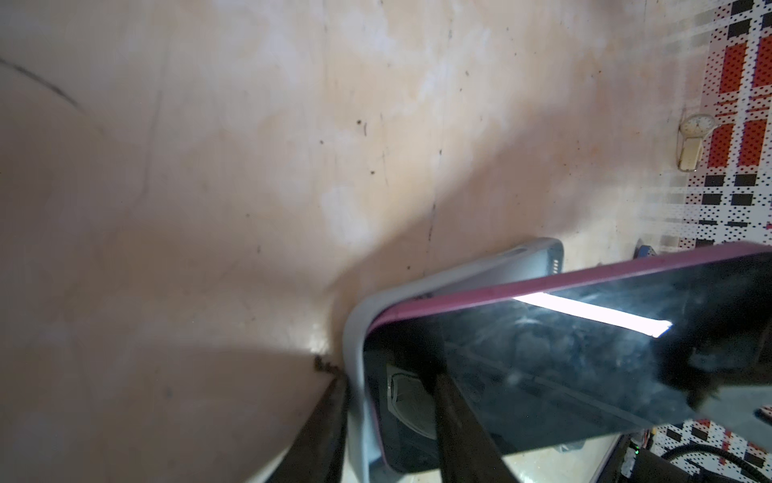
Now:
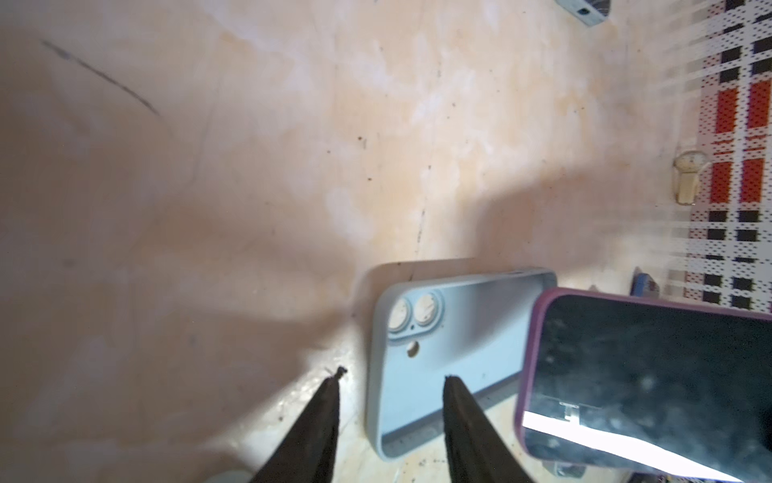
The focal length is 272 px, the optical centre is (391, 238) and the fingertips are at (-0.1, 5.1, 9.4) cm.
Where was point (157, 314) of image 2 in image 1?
[117, 368]
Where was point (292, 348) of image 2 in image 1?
[293, 380]
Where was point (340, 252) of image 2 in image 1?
[341, 263]
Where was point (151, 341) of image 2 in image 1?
[112, 404]
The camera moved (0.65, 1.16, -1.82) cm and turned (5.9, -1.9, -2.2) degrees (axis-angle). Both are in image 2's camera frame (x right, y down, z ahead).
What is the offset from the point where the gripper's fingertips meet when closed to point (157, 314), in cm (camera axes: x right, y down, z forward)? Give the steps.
Same point in image 1: (117, 368)
Lens distortion: small
Corrected for the turn = (117, 368) rotated by (-5.9, 1.9, 2.2) degrees = (115, 388)
Disparity in y = 388 - 314 = 74 px
Pixels from centre = 388 - 238 = 150 px
Depth = (focal length * move down - pixels from centre * move ahead) / disparity = (272 * 1.16 - 150 * (-1.82)) / 74 = (315.52 - (-273)) / 74 = 588.52 / 74 = 8.0 cm
Right of the camera = (x - centre x) * depth / focal length = (157 - 391) * 8.0 / 272 = -6.9 cm
Down from the camera = (y - centre y) * depth / focal length = (314 - 238) * 8.0 / 272 = 2.2 cm
Offset = (right, down, depth) - fingertips = (-6.9, 2.2, 8.0) - (-0.1, 5.1, 9.4) = (-6.8, -2.9, -1.4) cm
Is that point where the fingertips would close? no
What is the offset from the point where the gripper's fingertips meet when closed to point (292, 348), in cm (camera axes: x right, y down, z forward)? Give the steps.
Same point in image 1: (293, 380)
Lens distortion: small
Corrected for the turn = (293, 380) rotated by (-5.9, 1.9, 2.2) degrees = (291, 412)
Disparity in y = 412 - 348 = 64 px
Pixels from centre = 412 - 238 = 174 px
Depth = (focal length * move down - pixels from centre * move ahead) / disparity = (272 * 1.16 - 174 * (-1.82)) / 64 = (315.52 - (-316.68)) / 64 = 632.2 / 64 = 9.9 cm
Right of the camera: about -3.6 cm
Down from the camera: about 3.7 cm
Offset = (right, down, depth) - fingertips = (-3.6, 3.7, 9.9) - (-0.1, 5.1, 9.4) = (-3.5, -1.4, 0.5) cm
Is that point where the fingertips would close? maybe
